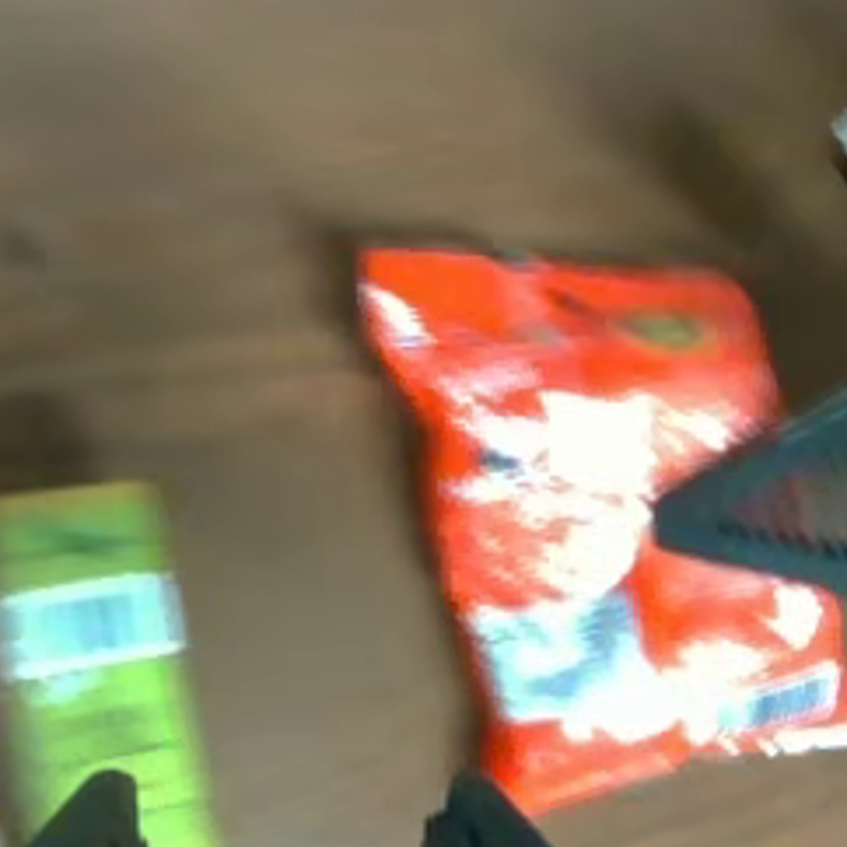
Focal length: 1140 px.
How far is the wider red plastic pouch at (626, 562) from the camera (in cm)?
33.5
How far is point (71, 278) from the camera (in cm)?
35.3
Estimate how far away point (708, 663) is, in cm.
32.5
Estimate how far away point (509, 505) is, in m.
0.322
